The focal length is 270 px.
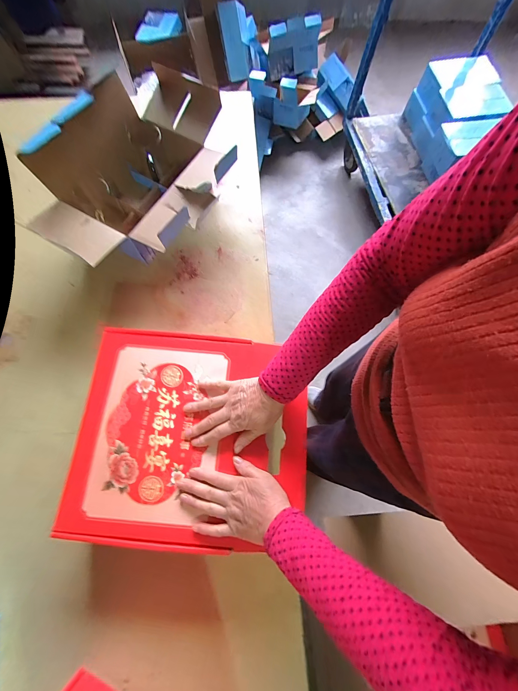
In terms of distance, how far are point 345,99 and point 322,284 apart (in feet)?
3.90

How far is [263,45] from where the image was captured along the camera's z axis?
5.020 ft

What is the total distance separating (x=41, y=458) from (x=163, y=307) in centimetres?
39.2

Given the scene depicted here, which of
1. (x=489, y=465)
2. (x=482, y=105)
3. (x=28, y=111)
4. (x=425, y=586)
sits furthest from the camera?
(x=482, y=105)

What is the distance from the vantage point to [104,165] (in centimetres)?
65.0

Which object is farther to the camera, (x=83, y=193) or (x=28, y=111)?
(x=28, y=111)

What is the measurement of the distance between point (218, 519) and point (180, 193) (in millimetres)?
640

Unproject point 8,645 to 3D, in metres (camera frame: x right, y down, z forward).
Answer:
(-0.411, 0.491, 0.444)

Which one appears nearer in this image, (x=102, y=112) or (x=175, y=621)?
(x=175, y=621)

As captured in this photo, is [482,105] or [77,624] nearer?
[77,624]

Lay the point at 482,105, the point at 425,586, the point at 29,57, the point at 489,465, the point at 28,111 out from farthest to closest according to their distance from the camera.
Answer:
the point at 29,57
the point at 482,105
the point at 28,111
the point at 425,586
the point at 489,465

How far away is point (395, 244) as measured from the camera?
0.29 metres

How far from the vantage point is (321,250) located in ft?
4.91

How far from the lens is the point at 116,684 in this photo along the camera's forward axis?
17.18 inches

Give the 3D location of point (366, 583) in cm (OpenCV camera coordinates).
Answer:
(11.2, 24.9, 28.4)

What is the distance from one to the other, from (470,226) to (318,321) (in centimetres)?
18.6

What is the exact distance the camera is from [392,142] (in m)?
1.44

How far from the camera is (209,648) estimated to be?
45.2cm

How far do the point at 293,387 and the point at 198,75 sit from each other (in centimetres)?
195.3

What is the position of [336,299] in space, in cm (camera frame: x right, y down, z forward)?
(10.1, -6.0, 35.4)

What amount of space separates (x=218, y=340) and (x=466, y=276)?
38.3 cm

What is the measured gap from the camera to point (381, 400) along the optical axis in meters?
0.35

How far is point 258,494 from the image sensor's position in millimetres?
388
